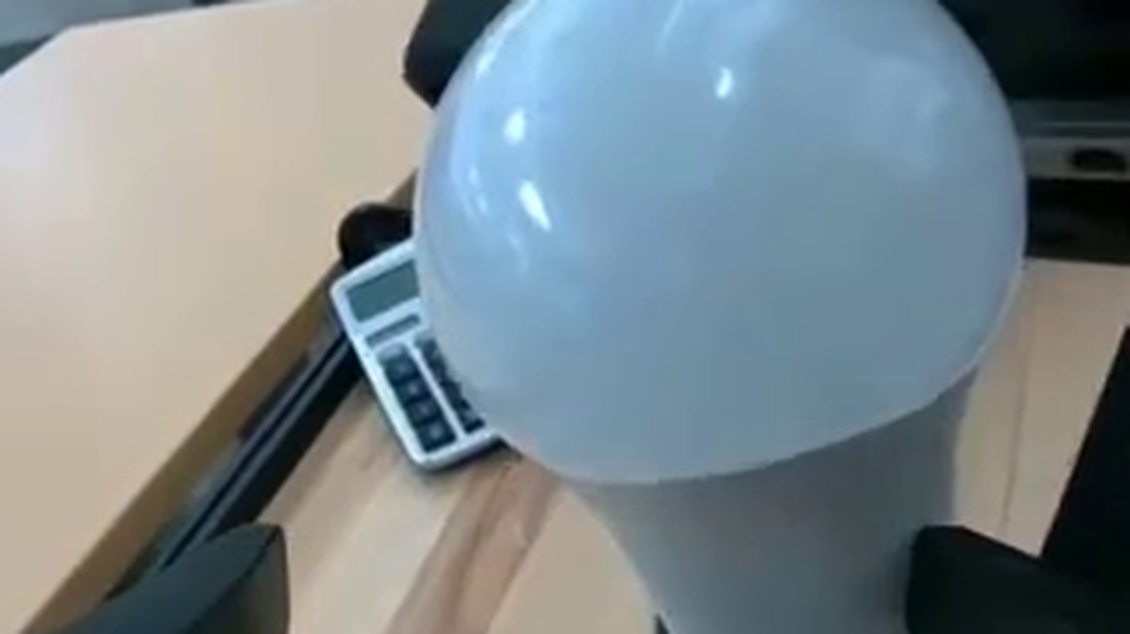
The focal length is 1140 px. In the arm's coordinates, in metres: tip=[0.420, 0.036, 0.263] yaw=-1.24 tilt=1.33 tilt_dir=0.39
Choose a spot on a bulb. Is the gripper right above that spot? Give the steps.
Bulb: at (725, 176)
Going straight down, the gripper lands at: (604, 574)
Error right in the picture ≈ 0.018 m
Error up in the picture ≈ 0.002 m
Picture right, in the arm's axes = (cos(yaw), sin(yaw)) = (cos(-1.24), sin(-1.24)) = (0.325, -0.946)
Picture up, in the arm's axes = (-sin(yaw), cos(yaw)) = (0.946, 0.325)
Move = error right × picture right + error up × picture up = 0.018 × (0.325, -0.946) + 0.002 × (0.946, 0.325) = (0.008, -0.016) m
Target = tip + move = (0.420, 0.036) + (0.008, -0.016) = (0.428, 0.020) m
Length of the move = √(0.008² + (-0.016)²) = 0.018 m
Lined up (within 0.02 m)? 0.018 < 0.02, so yes
